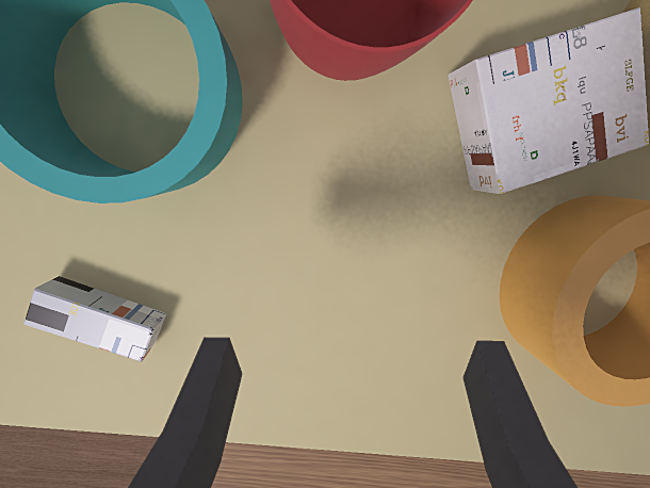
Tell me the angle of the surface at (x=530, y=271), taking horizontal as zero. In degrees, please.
90°
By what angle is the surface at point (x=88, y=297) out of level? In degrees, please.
90°
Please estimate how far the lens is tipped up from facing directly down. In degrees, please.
14°
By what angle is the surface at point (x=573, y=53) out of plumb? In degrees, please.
90°
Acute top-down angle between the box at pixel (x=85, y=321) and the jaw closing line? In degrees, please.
25°
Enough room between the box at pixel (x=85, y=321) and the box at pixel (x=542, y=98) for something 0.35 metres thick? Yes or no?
no
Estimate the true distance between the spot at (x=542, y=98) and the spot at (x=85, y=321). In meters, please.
0.24 metres
